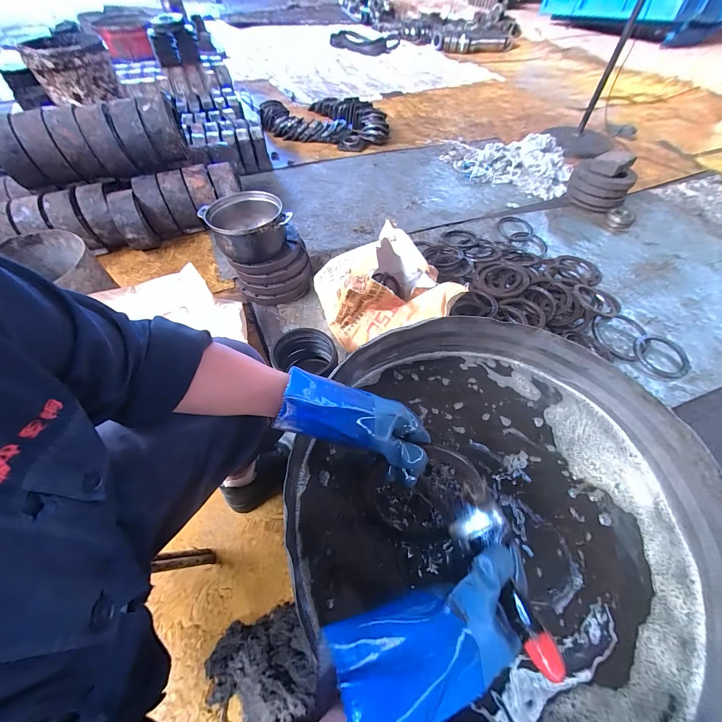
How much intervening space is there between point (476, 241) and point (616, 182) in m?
0.531

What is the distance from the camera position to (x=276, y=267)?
3.058 ft

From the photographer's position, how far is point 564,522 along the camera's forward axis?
0.440 metres

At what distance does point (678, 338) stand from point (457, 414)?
0.877 m

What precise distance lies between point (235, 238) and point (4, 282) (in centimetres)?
71.5

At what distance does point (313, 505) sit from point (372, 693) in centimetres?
24.1

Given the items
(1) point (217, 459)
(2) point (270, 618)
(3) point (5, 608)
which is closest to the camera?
(3) point (5, 608)

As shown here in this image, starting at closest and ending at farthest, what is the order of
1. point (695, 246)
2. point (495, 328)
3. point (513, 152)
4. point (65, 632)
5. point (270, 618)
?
1. point (65, 632)
2. point (495, 328)
3. point (270, 618)
4. point (695, 246)
5. point (513, 152)

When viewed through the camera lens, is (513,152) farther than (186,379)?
Yes

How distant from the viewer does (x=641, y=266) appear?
3.534ft

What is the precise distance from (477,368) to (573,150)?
4.806 ft

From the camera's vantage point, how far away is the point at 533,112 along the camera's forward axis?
167.4 cm

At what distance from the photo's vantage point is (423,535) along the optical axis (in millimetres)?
433

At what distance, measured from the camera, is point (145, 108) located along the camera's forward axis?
1.052 m

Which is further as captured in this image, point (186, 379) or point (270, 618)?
point (270, 618)

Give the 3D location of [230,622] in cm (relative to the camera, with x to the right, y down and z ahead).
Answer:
(-25.7, 51.3, 61.1)

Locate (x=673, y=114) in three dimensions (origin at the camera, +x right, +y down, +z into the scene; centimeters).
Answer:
(178.1, -140.6, 177.5)

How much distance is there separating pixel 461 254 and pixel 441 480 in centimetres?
83.1

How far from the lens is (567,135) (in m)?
1.454

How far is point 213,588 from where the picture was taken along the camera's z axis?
0.642 m

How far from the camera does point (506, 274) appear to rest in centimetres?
99.1

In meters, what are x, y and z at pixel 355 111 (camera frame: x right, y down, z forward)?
(-0.034, -1.429, 1.783)

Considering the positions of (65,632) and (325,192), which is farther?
(325,192)
